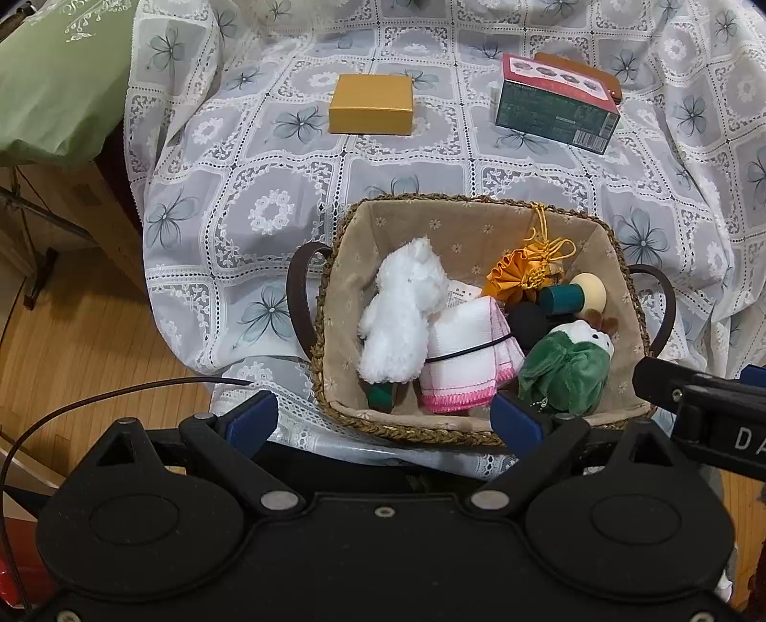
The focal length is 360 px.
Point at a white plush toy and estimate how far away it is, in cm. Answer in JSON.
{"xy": [402, 316], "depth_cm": 24.8}
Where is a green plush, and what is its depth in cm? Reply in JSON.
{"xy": [565, 371], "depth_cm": 21.8}
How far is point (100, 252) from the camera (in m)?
1.061
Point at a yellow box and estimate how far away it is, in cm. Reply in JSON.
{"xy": [371, 105], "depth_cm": 32.3}
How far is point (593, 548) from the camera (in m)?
0.041
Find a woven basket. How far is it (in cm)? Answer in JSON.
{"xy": [383, 433], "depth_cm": 19.8}
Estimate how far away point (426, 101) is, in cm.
38.2
